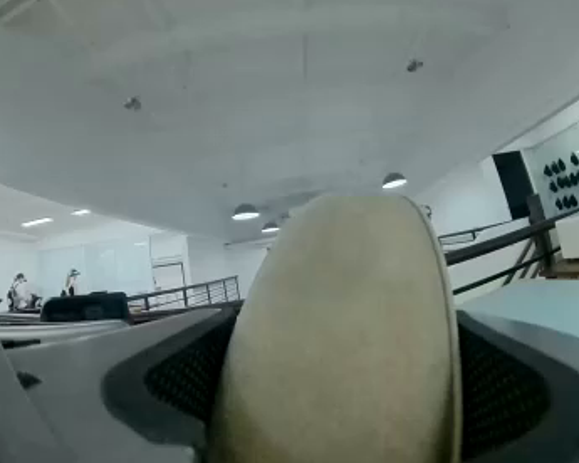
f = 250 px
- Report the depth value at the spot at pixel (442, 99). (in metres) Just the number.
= 3.587
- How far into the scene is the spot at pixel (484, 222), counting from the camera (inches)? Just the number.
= 158.5
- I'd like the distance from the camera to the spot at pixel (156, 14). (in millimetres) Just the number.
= 1846
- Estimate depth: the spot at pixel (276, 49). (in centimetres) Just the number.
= 250.6
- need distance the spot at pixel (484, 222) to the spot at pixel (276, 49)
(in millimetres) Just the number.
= 4702
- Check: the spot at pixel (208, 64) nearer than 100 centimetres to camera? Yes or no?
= No.
